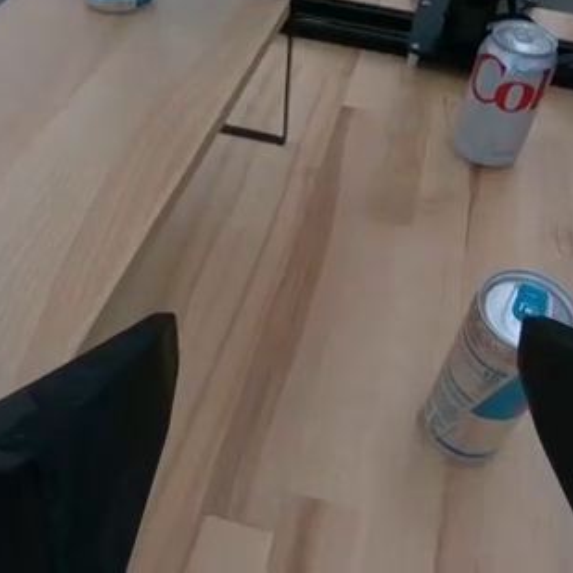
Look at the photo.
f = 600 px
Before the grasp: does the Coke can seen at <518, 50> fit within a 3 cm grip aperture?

No

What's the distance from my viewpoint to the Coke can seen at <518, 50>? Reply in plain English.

Looking through the camera, the Coke can seen at <518, 50> is about 48.9 cm away.

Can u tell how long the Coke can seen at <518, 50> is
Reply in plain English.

The overall length of the Coke can seen at <518, 50> works out to 12.9 cm.

